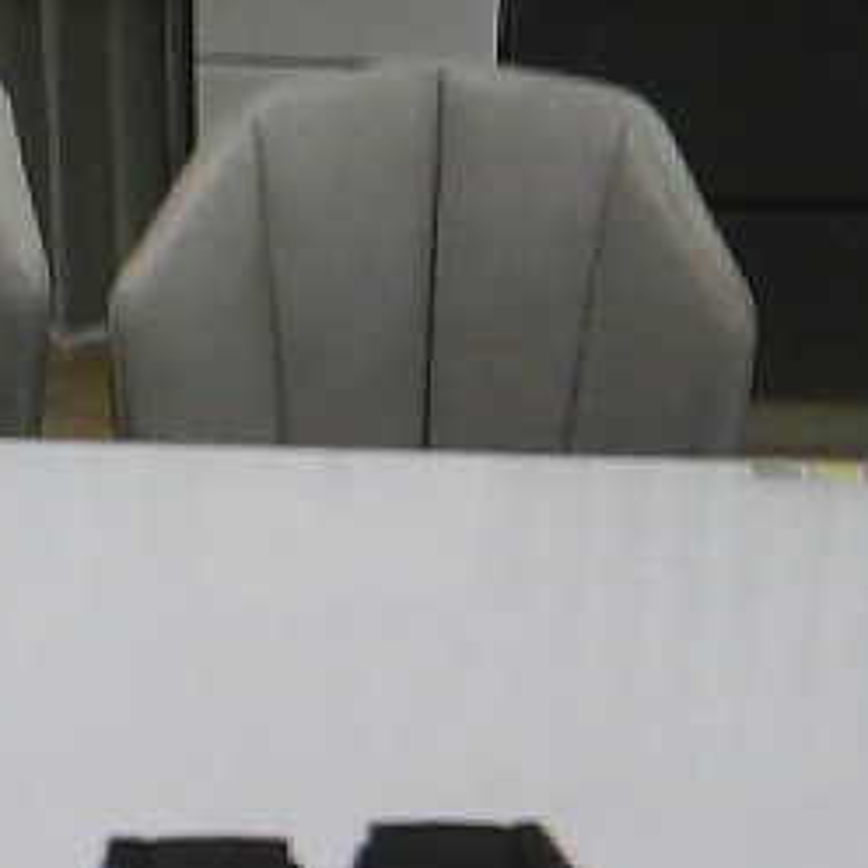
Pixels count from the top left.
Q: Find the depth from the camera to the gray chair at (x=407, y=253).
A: approx. 135.1 cm
